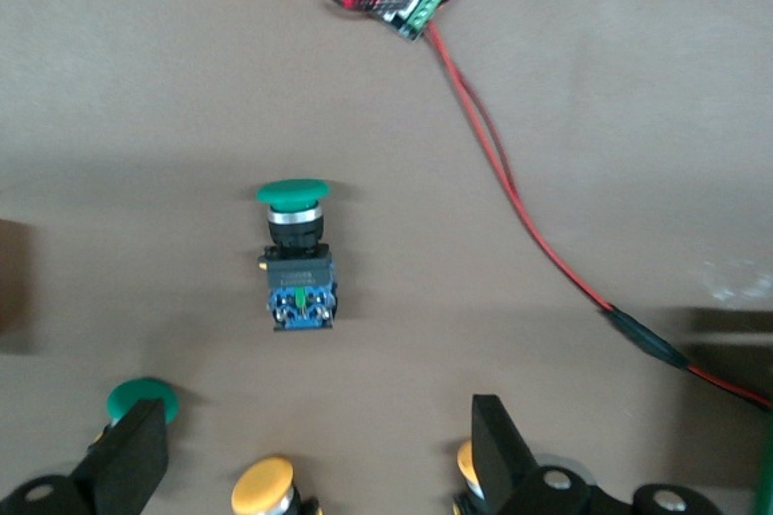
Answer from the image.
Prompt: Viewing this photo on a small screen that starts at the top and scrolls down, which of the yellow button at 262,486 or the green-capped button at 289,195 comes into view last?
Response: The yellow button.

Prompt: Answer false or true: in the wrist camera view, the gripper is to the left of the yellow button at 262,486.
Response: False.

